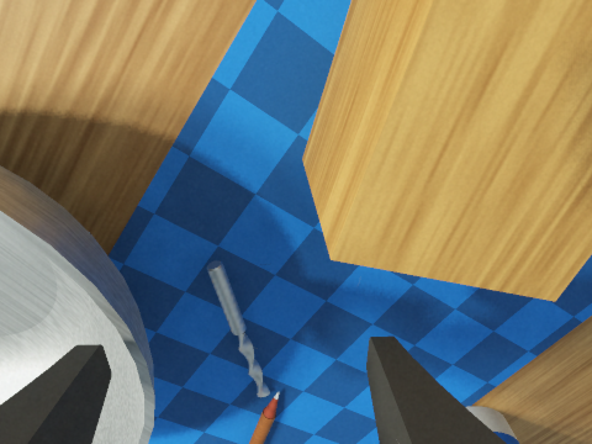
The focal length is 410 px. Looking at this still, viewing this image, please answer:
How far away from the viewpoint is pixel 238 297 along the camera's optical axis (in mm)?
178

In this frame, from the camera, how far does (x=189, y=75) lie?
0.130 meters

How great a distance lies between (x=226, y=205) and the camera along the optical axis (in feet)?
0.506

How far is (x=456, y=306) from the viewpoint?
0.631 ft

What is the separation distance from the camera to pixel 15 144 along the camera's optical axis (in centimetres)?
13.6

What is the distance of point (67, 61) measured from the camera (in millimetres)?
125

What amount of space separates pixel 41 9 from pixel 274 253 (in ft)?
0.365

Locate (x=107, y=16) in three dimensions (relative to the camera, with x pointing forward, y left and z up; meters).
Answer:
(0.120, 0.056, 0.061)

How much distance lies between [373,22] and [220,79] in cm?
5.4

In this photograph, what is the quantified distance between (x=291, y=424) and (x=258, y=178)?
0.493 ft

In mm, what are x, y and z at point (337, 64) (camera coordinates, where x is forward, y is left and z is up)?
(125, -12, 48)

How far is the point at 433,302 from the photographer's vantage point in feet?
0.623

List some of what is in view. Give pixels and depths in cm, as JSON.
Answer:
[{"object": "cube", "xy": [489, 136], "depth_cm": 8.3}]

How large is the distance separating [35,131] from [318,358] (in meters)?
0.154

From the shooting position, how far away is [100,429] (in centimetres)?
15.7
